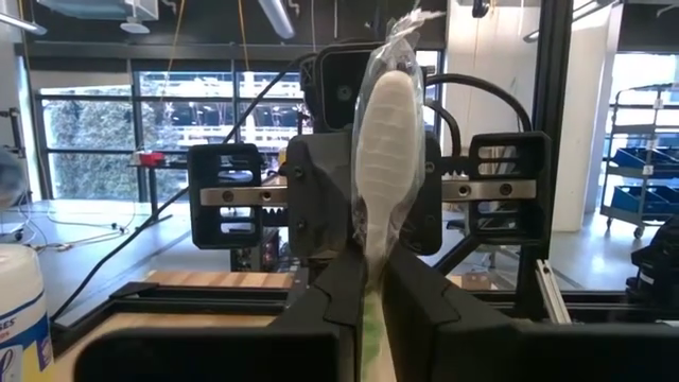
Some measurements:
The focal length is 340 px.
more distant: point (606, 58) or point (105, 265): point (606, 58)
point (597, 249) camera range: 341 cm
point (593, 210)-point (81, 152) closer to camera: point (593, 210)
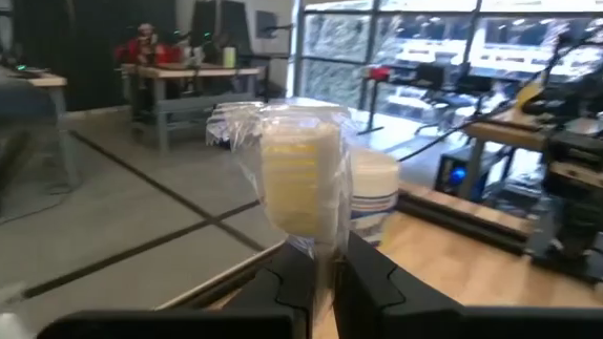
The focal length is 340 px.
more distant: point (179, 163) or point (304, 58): point (304, 58)
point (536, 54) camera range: 374 cm
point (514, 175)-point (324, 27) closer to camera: point (514, 175)
